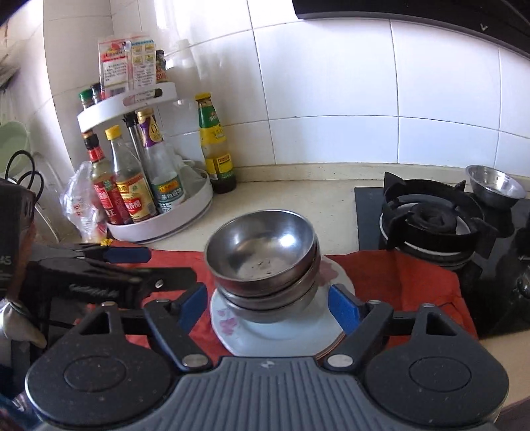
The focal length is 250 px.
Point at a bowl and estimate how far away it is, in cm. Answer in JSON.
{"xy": [258, 253], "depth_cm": 26.6}
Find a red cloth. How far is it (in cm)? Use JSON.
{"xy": [396, 278], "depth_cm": 30.6}
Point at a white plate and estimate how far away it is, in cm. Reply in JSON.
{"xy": [311, 333], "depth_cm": 25.4}
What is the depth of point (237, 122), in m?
0.610
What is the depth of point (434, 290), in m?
0.259
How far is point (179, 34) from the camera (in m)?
0.479
